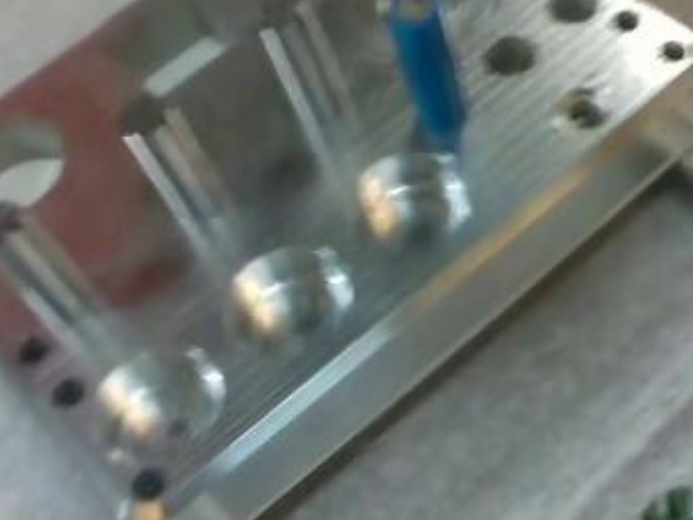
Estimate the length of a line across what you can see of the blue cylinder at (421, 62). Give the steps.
Actual span ≈ 1.6 cm
Endpoints: (402, 67), (454, 54)
Span in the image = √((454 - 402)² + (67 - 54)²) = 54 px
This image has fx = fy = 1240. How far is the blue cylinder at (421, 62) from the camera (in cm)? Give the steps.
Distance = focal length · actual span / span in the image = 1240 · 1.6 / 54 = 36.7 cm
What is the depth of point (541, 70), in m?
0.405
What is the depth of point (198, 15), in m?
0.447
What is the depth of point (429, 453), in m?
0.405
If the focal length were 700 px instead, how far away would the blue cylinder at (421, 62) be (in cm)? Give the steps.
Distance = focal length · actual span / span in the image = 700 · 1.6 / 54 = 20.7 cm
